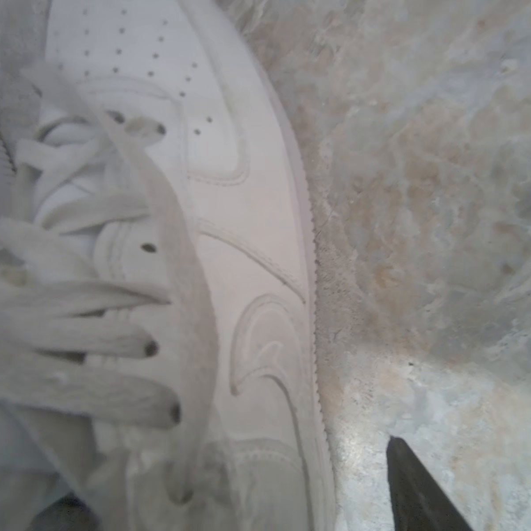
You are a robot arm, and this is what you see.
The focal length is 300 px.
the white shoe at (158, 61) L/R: left
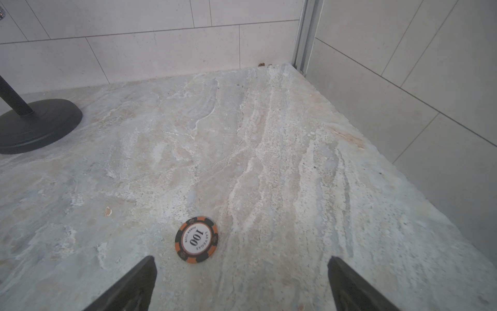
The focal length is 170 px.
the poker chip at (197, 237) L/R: left
